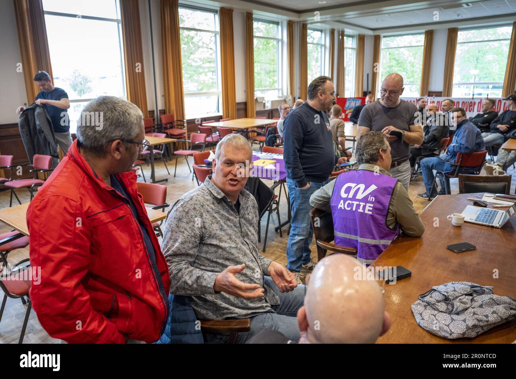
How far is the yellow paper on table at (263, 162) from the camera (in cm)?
427.3
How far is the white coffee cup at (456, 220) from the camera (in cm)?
225.2
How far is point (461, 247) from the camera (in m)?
1.940
